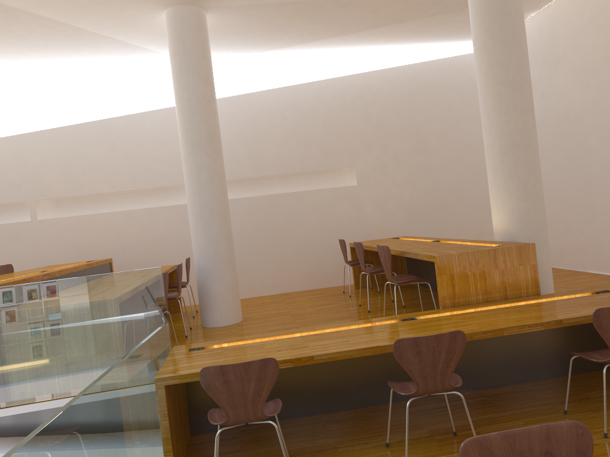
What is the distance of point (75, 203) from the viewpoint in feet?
23.7

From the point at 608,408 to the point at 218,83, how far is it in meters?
6.00

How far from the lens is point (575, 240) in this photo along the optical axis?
20.6ft

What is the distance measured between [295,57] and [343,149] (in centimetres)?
143

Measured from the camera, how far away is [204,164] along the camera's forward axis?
533 cm

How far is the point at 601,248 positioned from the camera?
19.1 ft

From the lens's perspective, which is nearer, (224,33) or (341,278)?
(224,33)

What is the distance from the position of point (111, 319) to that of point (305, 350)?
53.9 inches

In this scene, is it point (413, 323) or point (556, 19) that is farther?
point (556, 19)

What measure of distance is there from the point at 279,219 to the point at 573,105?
12.7 ft

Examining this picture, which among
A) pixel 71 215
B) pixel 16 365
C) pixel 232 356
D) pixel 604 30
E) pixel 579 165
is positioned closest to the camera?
pixel 232 356

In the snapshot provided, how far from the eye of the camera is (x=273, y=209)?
24.0 feet

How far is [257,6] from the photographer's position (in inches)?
217

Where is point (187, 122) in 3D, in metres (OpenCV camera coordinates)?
(-1.18, -1.07, 5.33)

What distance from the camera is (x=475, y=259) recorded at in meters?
3.82

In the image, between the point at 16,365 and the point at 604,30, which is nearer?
the point at 16,365

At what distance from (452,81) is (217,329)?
4.93 meters

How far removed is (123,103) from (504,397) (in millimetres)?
5988

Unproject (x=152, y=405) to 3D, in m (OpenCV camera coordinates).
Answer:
(-0.86, 0.99, 2.96)

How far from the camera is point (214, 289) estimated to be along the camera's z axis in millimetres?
5340

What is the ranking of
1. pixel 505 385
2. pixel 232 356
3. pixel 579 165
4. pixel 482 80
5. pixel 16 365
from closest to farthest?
1. pixel 232 356
2. pixel 16 365
3. pixel 505 385
4. pixel 482 80
5. pixel 579 165

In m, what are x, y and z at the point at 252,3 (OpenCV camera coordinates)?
(-0.53, -2.31, 5.42)

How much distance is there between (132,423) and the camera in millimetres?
2597
